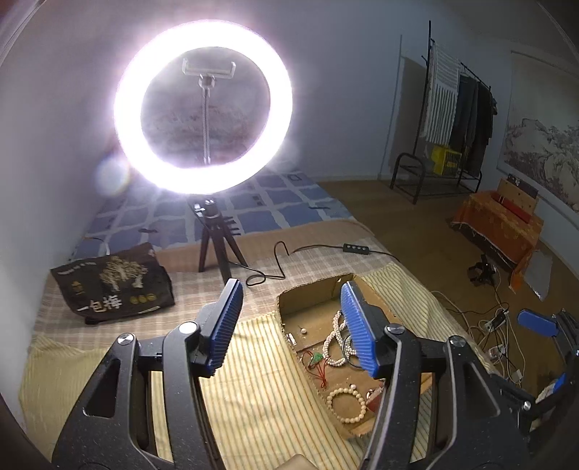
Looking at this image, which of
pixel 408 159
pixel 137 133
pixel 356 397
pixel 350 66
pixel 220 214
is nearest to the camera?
pixel 137 133

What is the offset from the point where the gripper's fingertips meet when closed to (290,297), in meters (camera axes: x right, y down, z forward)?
(0.000, 0.083, 0.241)

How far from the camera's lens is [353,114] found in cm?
167.7

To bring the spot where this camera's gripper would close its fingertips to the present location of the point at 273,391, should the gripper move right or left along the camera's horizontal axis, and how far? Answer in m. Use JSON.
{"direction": "left", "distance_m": 0.025}

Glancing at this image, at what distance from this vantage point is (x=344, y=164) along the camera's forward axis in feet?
6.34

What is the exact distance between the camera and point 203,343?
71mm

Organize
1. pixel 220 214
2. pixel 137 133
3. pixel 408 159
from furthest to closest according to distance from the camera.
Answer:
pixel 408 159
pixel 220 214
pixel 137 133

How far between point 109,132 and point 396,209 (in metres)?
1.90

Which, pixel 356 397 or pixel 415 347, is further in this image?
pixel 356 397

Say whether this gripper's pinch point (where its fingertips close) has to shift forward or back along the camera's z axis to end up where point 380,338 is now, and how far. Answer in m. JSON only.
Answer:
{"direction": "back", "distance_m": 0.059}

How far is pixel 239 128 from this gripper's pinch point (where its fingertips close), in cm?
25.2

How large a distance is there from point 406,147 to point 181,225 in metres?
2.26

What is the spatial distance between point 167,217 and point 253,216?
0.976 ft

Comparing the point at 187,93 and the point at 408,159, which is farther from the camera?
the point at 408,159

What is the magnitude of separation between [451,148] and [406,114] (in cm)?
58.7

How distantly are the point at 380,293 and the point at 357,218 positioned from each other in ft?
3.44

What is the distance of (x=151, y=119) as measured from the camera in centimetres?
23.3

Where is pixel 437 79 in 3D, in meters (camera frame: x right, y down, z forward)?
(1.232, -1.251, 1.250)

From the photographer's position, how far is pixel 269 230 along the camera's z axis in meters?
0.62

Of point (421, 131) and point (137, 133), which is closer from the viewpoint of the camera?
point (137, 133)

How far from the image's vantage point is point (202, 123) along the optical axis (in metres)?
0.27

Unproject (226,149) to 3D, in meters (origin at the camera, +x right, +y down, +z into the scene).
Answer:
(-0.094, -0.116, 0.306)

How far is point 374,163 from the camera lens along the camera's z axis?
6.656 ft

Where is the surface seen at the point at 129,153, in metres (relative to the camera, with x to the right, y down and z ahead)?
(-0.217, -0.102, 0.231)

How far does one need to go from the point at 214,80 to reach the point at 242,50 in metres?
0.06

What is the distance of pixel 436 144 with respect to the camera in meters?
1.71

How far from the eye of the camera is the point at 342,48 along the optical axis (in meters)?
1.30
